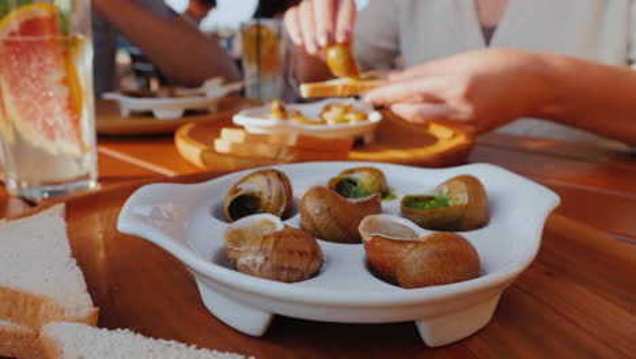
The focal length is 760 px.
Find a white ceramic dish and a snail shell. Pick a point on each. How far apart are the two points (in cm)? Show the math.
White ceramic dish: pixel (347, 264), depth ≈ 33.0 cm
Snail shell: pixel (416, 253), depth ≈ 30.9 cm
Gap across the image ≈ 2.8 cm
Depth gap = 33.0 − 30.9 = 2.1 cm
Straight-line distance = √(gap across the image² + depth gap²) = √(2.8² + 2.1²) = 3.5 cm
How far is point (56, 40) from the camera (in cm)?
45.6
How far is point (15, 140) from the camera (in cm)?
46.1
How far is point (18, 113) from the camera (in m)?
0.456
